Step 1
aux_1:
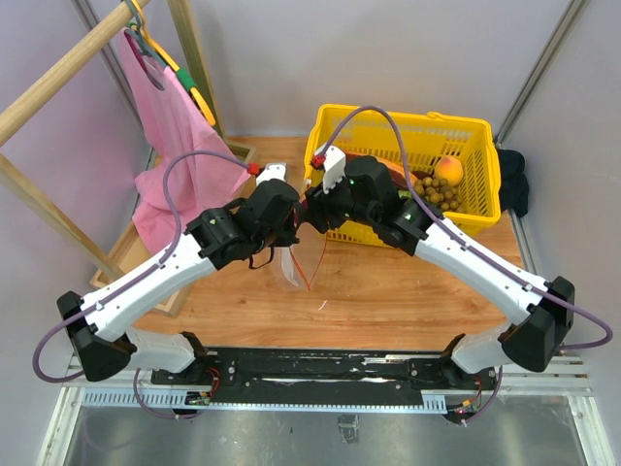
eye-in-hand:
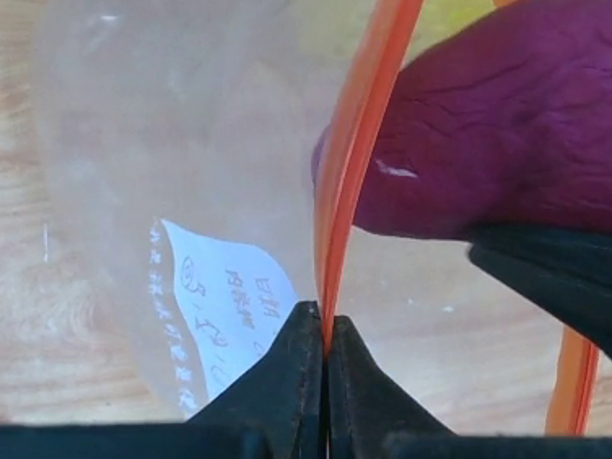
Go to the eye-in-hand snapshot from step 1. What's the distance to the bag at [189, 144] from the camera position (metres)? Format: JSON {"estimate_m": 0.374}
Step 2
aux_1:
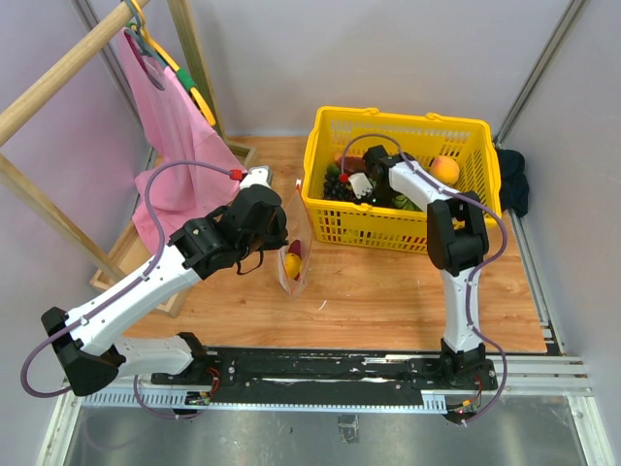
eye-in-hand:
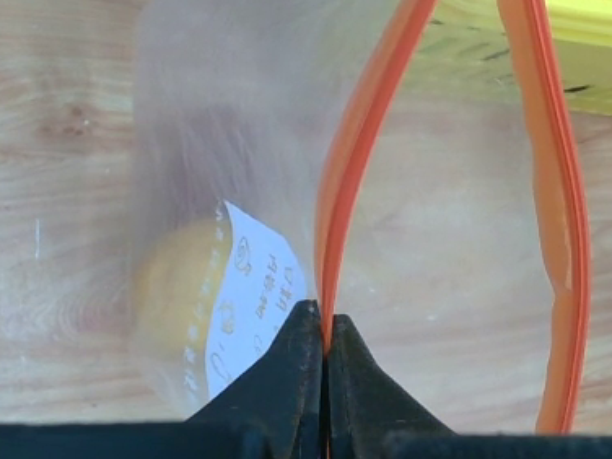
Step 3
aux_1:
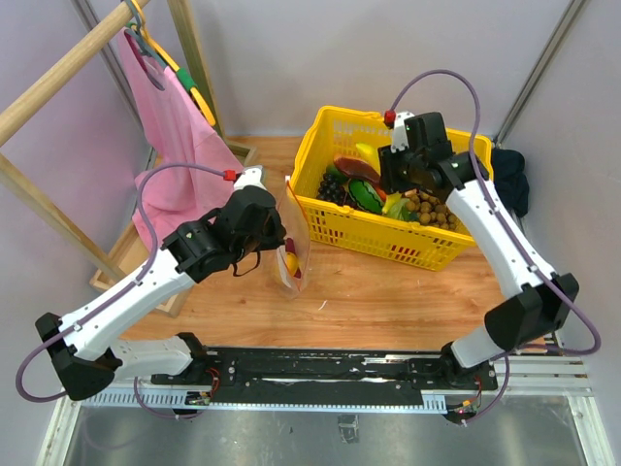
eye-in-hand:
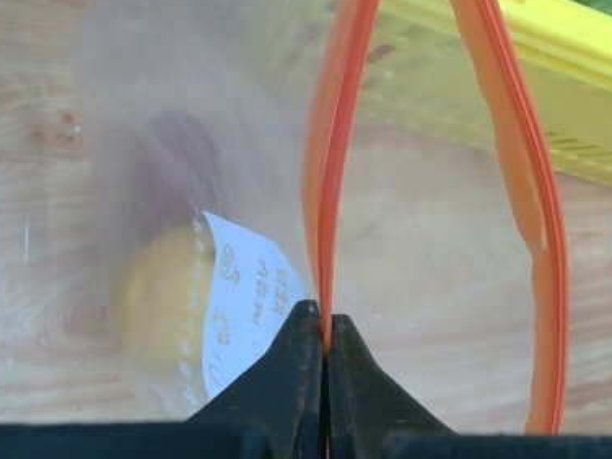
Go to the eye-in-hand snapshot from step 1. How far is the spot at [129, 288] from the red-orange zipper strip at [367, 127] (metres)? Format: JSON {"estimate_m": 0.279}
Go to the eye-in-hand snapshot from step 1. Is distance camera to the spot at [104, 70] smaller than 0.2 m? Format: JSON {"estimate": false}
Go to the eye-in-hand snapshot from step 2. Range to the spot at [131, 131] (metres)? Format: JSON {"estimate_m": 0.366}
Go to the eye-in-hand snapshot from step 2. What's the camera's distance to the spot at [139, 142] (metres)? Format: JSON {"estimate_m": 0.367}
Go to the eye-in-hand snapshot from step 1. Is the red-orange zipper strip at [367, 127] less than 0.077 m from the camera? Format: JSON {"estimate": false}
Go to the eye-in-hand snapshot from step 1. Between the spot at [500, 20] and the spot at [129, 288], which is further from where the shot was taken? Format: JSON {"estimate": "spot at [129, 288]"}
